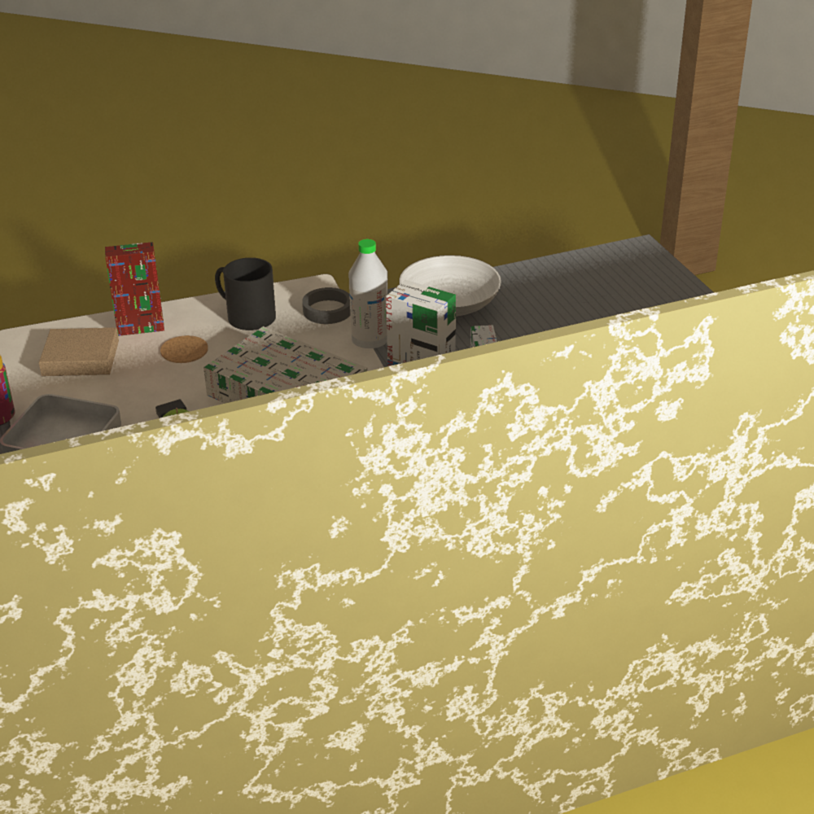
Estimate the distance between the camera and the box seen at x=134, y=288. About 2.48 meters
Which lies at the greater depth: pixel x=726, y=175 or the coaster seen at x=184, y=349? Pixel x=726, y=175
Calculate the distance from the box seen at x=134, y=288 to the coaster seen at x=184, y=349. About 0.14 meters
Looking from the camera, how much further away is pixel x=391, y=282 than pixel x=98, y=369? About 1.54 meters
pixel x=139, y=271 further than 4.8 meters from cam
Answer yes or no. No
In this image, which is closer: pixel x=63, y=403 or pixel x=492, y=361? Pixel x=492, y=361
Depth reading at pixel x=588, y=423? About 1.94 meters
